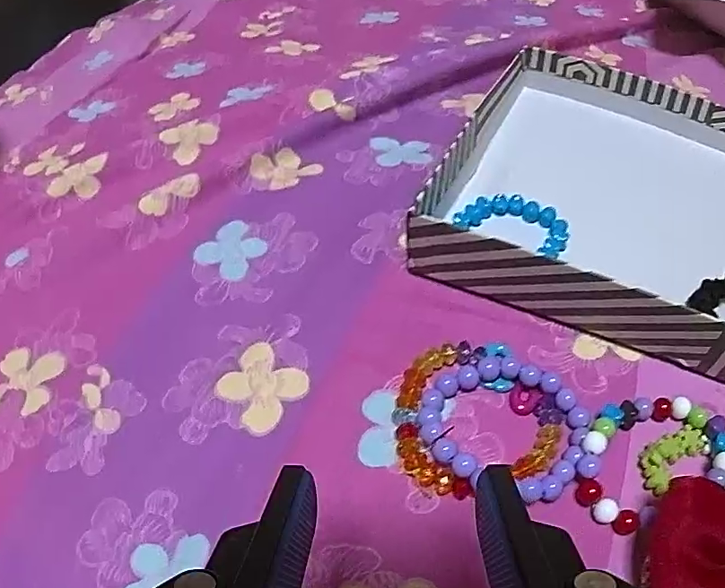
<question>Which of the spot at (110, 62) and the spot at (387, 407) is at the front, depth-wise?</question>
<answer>spot at (387, 407)</answer>
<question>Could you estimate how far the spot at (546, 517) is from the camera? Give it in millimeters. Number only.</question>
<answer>184</answer>
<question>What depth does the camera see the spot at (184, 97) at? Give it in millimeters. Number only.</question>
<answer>413</answer>
